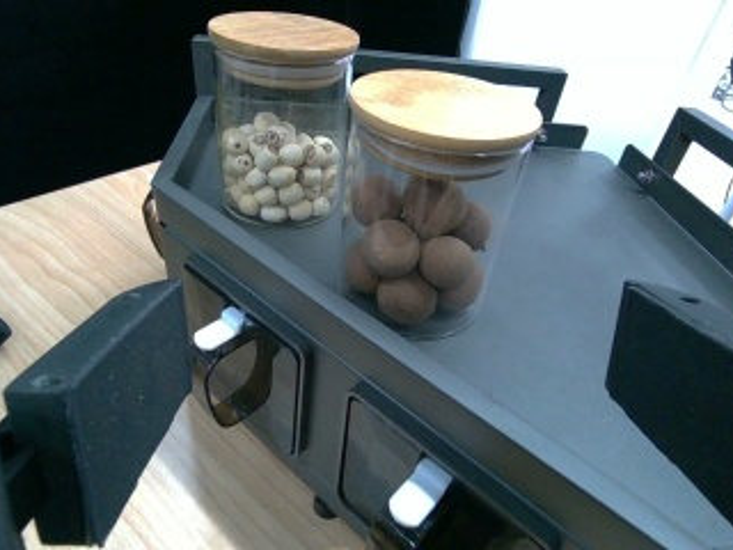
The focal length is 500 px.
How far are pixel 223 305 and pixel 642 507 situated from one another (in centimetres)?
15.4

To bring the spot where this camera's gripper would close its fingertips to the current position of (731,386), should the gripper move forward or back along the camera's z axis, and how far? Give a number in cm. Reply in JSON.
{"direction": "back", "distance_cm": 4.4}

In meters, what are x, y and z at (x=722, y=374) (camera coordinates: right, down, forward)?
(0.050, 0.014, 0.070)

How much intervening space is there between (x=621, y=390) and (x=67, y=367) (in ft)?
0.30

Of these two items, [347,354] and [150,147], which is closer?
[347,354]

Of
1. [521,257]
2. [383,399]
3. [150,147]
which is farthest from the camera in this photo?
[150,147]

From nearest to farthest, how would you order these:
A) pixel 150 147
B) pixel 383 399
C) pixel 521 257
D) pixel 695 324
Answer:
pixel 695 324
pixel 383 399
pixel 521 257
pixel 150 147

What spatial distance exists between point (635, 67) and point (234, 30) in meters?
1.46

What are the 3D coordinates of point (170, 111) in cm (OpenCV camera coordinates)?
(-45.9, -38.3, 115.5)

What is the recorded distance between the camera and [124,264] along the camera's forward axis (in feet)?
1.17

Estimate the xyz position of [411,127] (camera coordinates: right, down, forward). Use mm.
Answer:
(12, -40, 136)

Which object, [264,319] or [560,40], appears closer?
[264,319]

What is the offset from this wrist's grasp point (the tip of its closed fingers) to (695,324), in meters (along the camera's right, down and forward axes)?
(0.044, 0.000, -0.037)

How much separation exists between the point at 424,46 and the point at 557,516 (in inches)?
52.34

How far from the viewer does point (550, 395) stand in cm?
16.6

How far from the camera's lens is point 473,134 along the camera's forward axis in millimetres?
137

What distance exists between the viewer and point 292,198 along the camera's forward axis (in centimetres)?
21.7

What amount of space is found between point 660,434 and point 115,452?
0.279ft

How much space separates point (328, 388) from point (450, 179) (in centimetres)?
8.6

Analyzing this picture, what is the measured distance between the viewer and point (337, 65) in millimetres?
193

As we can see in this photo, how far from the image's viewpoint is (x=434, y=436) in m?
0.15

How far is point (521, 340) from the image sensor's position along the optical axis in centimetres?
18.5

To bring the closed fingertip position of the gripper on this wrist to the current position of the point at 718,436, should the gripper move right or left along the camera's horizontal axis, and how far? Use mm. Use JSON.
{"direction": "right", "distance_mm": 44}

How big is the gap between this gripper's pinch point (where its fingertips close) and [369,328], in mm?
45

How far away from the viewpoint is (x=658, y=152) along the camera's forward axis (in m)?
0.29

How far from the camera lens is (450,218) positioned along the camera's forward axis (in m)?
0.15
